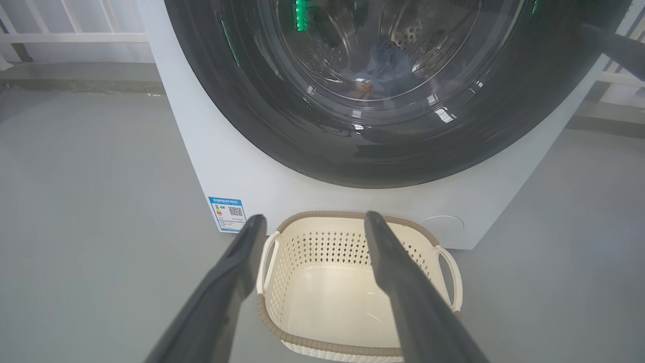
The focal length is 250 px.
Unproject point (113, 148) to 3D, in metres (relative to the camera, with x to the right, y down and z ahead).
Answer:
(-0.654, -0.095, 0.746)

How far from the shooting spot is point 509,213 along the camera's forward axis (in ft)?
2.069

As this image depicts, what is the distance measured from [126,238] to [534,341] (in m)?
0.829

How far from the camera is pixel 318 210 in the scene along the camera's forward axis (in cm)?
46.8

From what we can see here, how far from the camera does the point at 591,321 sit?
0.418 m

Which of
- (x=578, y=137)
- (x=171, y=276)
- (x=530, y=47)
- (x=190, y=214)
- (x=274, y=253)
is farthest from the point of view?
(x=578, y=137)

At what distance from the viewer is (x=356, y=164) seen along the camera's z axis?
0.347m

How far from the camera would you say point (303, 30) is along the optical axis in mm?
298

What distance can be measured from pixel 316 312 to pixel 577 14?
0.523m

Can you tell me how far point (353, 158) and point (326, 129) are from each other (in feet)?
0.181

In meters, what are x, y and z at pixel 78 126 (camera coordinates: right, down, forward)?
(-0.850, -0.182, 0.815)

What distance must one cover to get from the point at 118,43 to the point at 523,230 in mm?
1513

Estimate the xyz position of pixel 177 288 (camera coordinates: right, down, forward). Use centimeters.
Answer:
(-27.6, 21.1, 46.2)

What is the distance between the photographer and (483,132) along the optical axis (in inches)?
11.78

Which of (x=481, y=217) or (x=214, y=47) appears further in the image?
(x=481, y=217)

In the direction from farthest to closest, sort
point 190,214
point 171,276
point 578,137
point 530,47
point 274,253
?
1. point 578,137
2. point 190,214
3. point 171,276
4. point 274,253
5. point 530,47

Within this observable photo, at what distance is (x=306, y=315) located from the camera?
43.6 centimetres

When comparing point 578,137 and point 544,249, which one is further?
point 578,137

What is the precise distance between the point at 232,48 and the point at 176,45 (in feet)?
0.256

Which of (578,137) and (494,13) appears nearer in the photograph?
(494,13)

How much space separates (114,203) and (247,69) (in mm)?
575

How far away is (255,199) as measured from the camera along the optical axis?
18.29 inches

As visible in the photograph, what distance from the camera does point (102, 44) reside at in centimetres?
94.1
